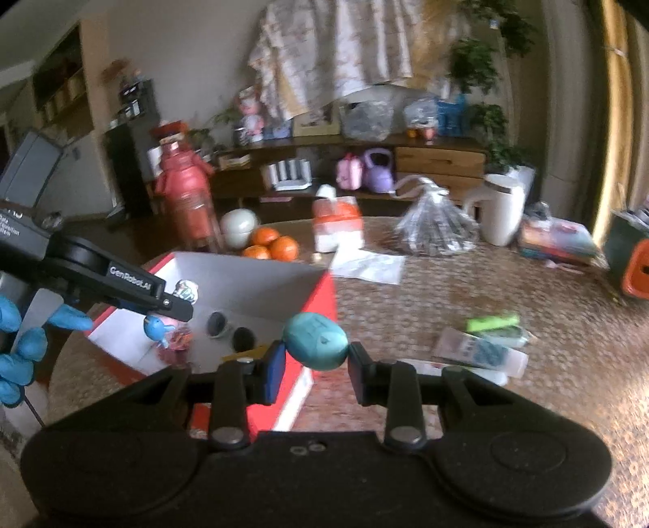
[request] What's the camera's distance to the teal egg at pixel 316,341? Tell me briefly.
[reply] The estimated depth of the teal egg at pixel 316,341 from the camera is 13 centimeters.
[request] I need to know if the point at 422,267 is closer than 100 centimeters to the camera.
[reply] yes
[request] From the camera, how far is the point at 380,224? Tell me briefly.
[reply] The point at 380,224 sits 68 centimeters from the camera.
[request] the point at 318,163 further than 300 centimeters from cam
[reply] no
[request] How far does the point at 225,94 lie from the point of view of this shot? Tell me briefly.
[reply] From the viewpoint of this photo, the point at 225,94 is 187 centimeters away.
